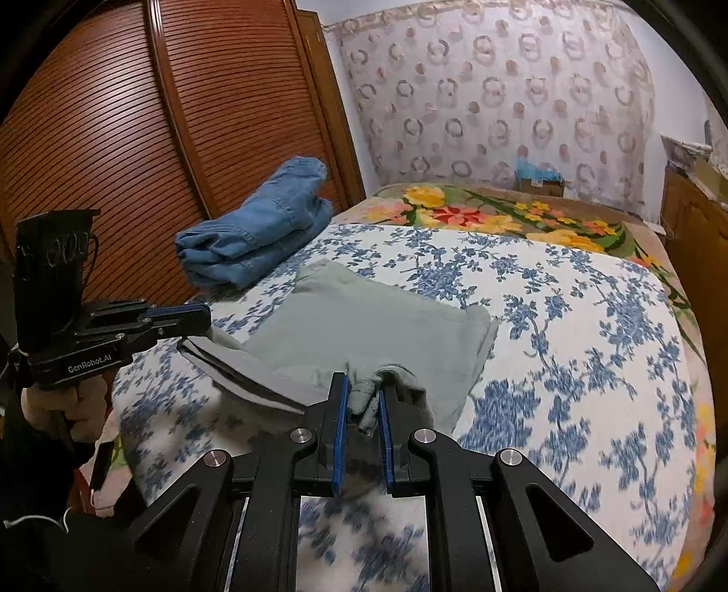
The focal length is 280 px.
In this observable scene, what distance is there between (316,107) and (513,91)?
124.5 centimetres

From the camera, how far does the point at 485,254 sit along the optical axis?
1.142ft

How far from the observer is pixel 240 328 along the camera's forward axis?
34.5 cm

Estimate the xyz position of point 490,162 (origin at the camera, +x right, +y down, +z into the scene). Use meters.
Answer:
(0.889, -1.028, 1.614)

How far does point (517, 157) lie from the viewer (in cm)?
148.4

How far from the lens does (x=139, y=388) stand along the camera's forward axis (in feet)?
0.96

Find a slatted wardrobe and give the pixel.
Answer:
(136, 136)

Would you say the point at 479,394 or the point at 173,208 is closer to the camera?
the point at 479,394

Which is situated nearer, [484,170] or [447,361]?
[447,361]

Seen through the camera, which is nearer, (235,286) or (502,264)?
(502,264)

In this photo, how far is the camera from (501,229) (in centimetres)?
91.7

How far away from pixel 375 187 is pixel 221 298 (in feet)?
7.05

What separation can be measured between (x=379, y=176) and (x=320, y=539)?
7.924 ft

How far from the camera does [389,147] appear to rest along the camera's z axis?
195.2cm

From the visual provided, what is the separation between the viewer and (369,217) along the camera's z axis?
1.12 metres

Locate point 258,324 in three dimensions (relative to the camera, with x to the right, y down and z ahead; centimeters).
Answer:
(-12.3, 1.2, 33.9)

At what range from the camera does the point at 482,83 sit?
1264 millimetres

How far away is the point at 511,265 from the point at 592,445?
238 millimetres
